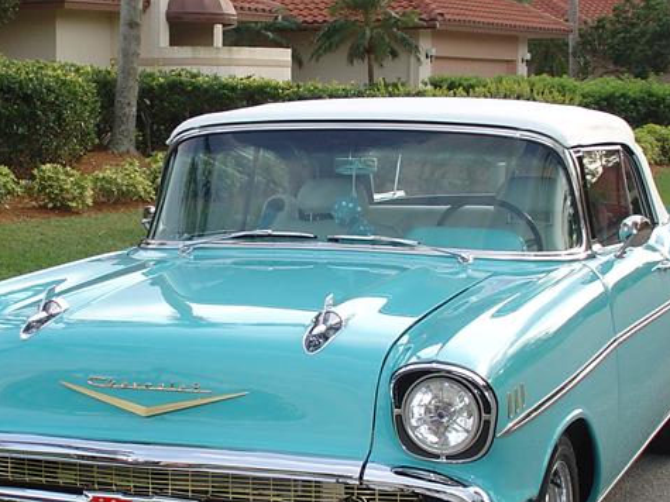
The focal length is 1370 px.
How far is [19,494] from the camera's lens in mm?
3817

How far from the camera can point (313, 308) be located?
4090mm

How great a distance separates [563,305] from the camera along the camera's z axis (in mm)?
4381

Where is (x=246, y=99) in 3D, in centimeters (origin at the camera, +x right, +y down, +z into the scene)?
(-127, -217, 1958)

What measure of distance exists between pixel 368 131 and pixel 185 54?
19248 millimetres

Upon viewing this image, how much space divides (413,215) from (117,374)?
159cm

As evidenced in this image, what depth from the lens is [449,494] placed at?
3559 mm

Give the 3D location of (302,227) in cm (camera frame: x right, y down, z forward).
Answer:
(-12, -9, 509)

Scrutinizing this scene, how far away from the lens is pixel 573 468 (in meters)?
4.37

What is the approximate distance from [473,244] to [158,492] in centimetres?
171

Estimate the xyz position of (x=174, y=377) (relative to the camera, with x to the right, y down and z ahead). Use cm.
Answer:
(-44, 35, 375)

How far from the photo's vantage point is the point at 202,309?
4124 mm

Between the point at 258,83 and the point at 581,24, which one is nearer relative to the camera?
the point at 258,83

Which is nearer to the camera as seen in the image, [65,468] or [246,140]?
[65,468]

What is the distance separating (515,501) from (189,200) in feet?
6.91

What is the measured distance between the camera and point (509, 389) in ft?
12.3

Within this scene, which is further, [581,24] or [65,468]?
[581,24]

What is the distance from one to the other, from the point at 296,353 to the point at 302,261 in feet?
3.49

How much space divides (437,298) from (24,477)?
136 centimetres

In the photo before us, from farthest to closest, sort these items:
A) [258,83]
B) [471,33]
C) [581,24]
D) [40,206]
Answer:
[581,24] → [471,33] → [258,83] → [40,206]

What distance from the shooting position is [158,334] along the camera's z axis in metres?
3.89

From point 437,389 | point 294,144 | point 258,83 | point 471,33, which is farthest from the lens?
point 471,33

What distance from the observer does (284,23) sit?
30.5 metres
